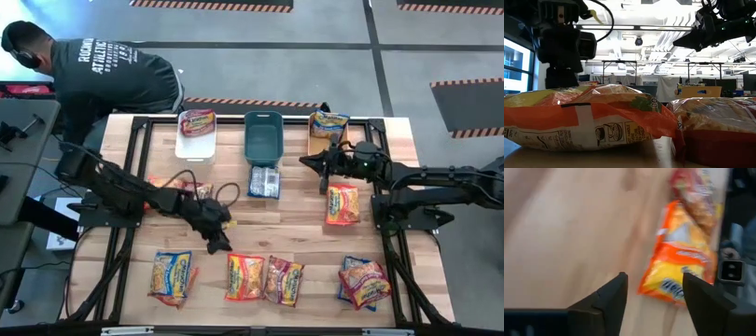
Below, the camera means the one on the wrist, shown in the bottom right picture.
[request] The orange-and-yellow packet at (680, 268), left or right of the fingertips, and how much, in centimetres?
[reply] 3 centimetres right
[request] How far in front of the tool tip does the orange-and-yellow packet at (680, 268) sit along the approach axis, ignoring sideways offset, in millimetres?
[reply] approx. 49 millimetres
